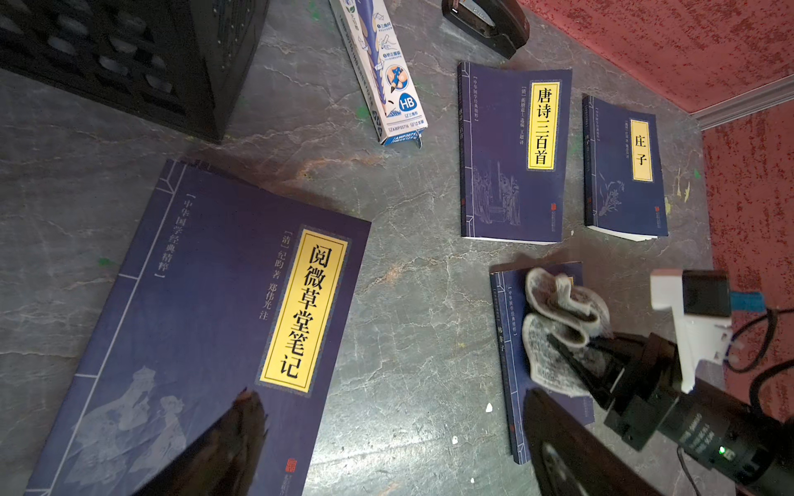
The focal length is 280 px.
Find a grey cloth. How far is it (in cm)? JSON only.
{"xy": [563, 302], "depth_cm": 28.6}
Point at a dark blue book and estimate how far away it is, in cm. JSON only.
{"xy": [624, 184], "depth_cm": 41.5}
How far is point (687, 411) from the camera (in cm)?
23.1
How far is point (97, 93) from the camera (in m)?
0.172
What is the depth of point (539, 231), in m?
0.325
